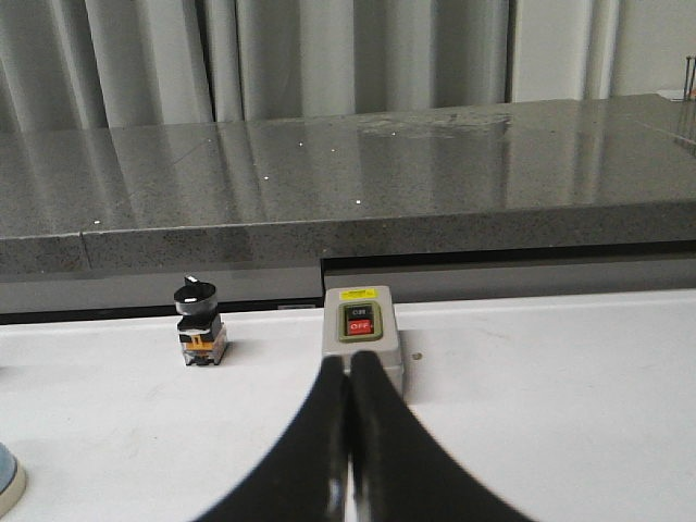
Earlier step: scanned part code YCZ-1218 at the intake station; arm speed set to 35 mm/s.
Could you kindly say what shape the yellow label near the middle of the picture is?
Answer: Rectangular
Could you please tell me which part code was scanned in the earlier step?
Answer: YCZ-1218
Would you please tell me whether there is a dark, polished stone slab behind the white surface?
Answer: Yes, there is.
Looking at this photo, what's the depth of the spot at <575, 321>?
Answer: 49.1 centimetres
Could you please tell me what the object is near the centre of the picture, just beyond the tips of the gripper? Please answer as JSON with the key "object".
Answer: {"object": "grey switch box with a black button and a red button"}
